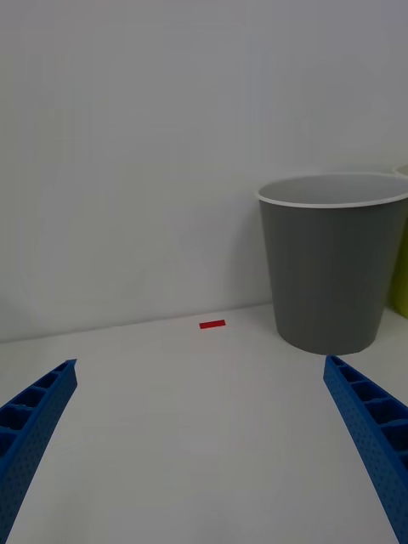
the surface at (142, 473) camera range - 349 mm.
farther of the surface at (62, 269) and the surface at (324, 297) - The surface at (62, 269).
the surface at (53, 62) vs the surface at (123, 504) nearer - The surface at (123, 504).
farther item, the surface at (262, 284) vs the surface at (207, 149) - The surface at (262, 284).
